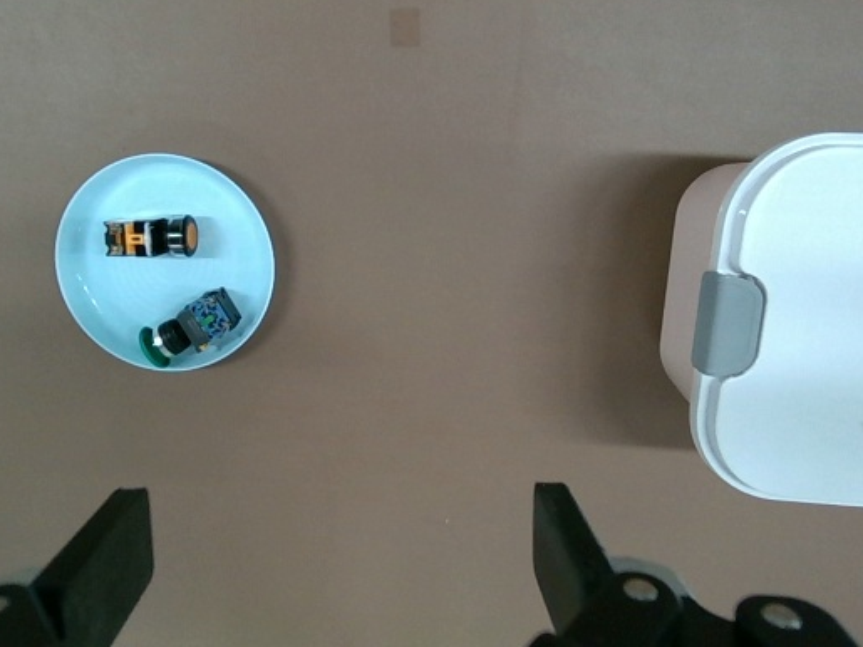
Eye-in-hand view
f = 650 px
the switch at column 153, row 235 in-plane fingertip correction: 18 cm left and 4 cm up.
the switch at column 153, row 235 approach-axis distance ahead of gripper: 36 cm.
